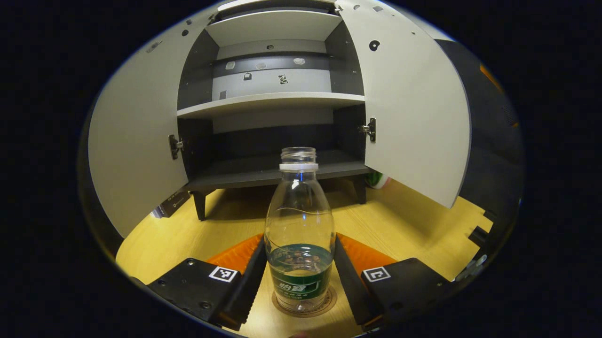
Question: nearer the camera? the cabinet at (273, 101) or the spot at pixel (311, 134)
Format: JSON
Answer: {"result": "cabinet at (273, 101)"}

